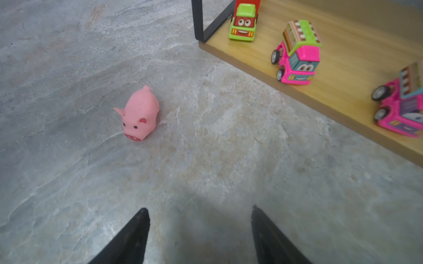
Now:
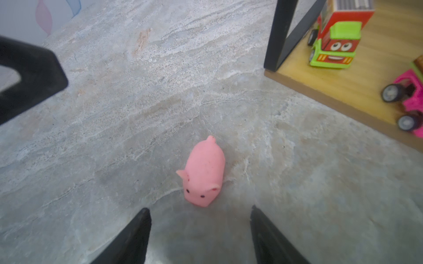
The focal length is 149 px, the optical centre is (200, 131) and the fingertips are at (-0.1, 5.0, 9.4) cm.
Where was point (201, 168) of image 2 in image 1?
[135, 107]
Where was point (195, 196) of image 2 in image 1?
[130, 127]
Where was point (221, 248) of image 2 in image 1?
[153, 169]
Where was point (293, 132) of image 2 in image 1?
[215, 88]
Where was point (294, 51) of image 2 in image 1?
[221, 28]
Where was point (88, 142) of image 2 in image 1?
[38, 101]
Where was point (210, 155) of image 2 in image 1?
[144, 98]
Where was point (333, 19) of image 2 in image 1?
[238, 2]
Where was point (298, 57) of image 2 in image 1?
[223, 33]
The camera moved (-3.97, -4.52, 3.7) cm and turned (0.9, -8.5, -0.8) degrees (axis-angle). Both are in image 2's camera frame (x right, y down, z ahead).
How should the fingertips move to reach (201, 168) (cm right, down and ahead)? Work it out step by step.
In image 1: (135, 107)
Lens distortion: small
With the camera's turn undone = (135, 107) rotated by (-0.9, 8.5, 0.8) degrees = (160, 110)
Shift in y = 110 − 168 = -58 px
Pixels from centre = 110 − 131 = -21 px
Depth = (focal length × move down − pixels from centre × move ahead) / shift = (149 × (-4.52) − (-21) × 3.7) / (-58) = (-673.48 − (-77.7)) / (-58) = -595.78 / (-58) = 10.3 cm
Right of the camera ≈ 0.1 cm
Down from the camera ≈ 2.4 cm
From the fingertips = (right, down, depth) − fingertips = (0.1, 2.4, 10.3) − (-0.1, 5.0, 9.4) = (0.2, -2.6, 0.9) cm
Would the fingertips close on that exact spot? no
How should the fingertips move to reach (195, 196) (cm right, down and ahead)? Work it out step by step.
In image 1: (130, 127)
Lens distortion: small
With the camera's turn undone = (130, 127) rotated by (-0.9, 8.5, 0.8) degrees = (155, 129)
Shift in y = 129 − 196 = -67 px
Pixels from centre = 129 − 131 = -2 px
Depth = (focal length × move down − pixels from centre × move ahead) / shift = (149 × (-4.52) − (-2) × 3.7) / (-67) = (-673.48 − (-7.4)) / (-67) = -666.08 / (-67) = 9.9 cm
Right of the camera ≈ -0.3 cm
Down from the camera ≈ 4.1 cm
From the fingertips = (right, down, depth) − fingertips = (-0.3, 4.1, 9.9) − (-0.1, 5.0, 9.4) = (-0.2, -0.9, 0.5) cm
Would the fingertips close on that exact spot? maybe
